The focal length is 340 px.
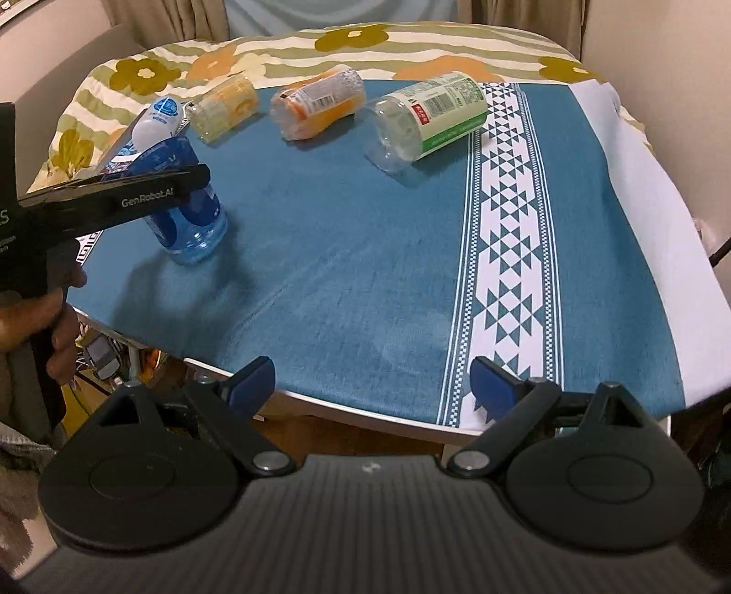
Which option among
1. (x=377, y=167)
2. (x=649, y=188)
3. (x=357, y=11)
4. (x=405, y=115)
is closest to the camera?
(x=649, y=188)

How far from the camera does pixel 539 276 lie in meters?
0.194

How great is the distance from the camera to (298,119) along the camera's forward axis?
0.903ft

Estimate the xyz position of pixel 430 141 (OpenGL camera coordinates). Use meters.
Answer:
(0.046, 0.108, -0.241)

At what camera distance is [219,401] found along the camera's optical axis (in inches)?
3.06

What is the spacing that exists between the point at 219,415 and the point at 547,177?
10.62 inches

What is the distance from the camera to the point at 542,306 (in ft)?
0.603

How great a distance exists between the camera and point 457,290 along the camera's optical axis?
0.658 ft

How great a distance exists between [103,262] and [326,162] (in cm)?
25.2

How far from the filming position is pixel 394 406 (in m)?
0.170

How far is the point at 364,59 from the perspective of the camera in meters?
0.811

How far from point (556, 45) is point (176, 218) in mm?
1229

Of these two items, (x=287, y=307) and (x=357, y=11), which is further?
(x=357, y=11)

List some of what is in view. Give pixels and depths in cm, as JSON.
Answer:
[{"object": "teal cloth", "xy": [343, 255], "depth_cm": 23.0}]

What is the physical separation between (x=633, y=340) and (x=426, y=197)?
0.174 m

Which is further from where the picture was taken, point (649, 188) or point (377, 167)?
point (377, 167)

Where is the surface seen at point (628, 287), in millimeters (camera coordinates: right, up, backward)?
(162, -2, -169)

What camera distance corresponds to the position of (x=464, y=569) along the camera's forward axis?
0.104 feet
